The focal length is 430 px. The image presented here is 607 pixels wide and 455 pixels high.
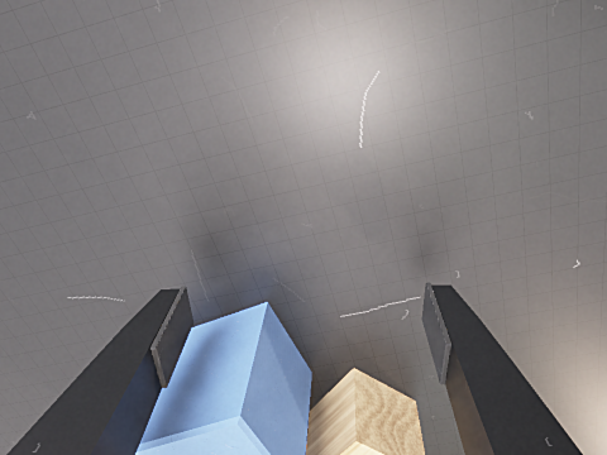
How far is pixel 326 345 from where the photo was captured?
183mm

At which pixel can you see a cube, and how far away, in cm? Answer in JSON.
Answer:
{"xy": [364, 420], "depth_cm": 16.8}

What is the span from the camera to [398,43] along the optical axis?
12.5 centimetres

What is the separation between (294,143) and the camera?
14.2 centimetres

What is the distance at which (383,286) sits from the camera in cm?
16.6

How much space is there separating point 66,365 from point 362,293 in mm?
137

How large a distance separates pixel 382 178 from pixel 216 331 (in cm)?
8.6

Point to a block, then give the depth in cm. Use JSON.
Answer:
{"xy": [234, 392], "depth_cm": 13.6}

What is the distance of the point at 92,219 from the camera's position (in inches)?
6.38

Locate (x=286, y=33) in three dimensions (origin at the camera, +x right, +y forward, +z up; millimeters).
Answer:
(-5, 126, 56)

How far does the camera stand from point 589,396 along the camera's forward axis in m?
0.186

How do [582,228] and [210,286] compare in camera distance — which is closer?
[582,228]

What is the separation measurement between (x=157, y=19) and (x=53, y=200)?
0.075 metres

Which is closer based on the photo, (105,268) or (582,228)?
(582,228)

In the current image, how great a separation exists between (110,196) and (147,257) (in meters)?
0.026

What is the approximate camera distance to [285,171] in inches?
5.78

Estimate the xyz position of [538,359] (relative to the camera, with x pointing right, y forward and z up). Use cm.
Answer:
(9.9, 17.8, -5.6)

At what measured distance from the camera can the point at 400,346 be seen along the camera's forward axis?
0.180m
